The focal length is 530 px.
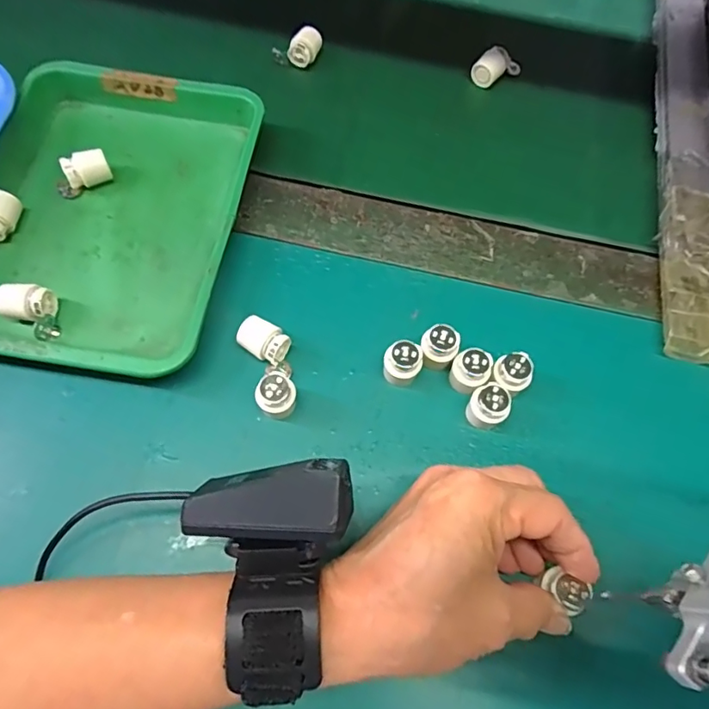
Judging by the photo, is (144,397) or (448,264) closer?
(144,397)

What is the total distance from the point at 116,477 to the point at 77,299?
115 mm

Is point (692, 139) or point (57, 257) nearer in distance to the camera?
point (57, 257)

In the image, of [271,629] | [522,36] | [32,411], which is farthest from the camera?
[522,36]

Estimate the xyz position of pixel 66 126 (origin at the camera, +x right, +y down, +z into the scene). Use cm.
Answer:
(-20.5, -16.2, 37.4)

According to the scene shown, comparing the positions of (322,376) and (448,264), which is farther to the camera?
(448,264)

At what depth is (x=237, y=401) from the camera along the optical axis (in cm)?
30.0

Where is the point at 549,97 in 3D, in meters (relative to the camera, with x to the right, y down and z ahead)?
(0.162, -0.214, 0.437)

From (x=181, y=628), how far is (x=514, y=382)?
0.20m

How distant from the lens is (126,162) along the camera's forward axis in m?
0.36

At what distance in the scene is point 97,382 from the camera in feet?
0.99

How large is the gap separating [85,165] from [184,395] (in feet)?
0.55

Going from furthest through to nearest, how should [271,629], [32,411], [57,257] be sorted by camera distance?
[57,257] > [32,411] > [271,629]

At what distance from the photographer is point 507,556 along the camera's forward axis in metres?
0.26

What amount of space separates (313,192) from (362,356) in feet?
0.41

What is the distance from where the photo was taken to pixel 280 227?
1.147 feet

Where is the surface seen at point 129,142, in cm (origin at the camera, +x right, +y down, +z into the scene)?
(-15.9, -15.0, 37.1)

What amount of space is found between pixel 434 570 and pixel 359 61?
41.1 cm

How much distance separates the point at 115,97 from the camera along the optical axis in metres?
0.38

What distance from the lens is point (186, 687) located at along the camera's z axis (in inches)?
7.53

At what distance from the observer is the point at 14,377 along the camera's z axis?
302 millimetres

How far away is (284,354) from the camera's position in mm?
309

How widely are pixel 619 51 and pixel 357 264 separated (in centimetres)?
33.6
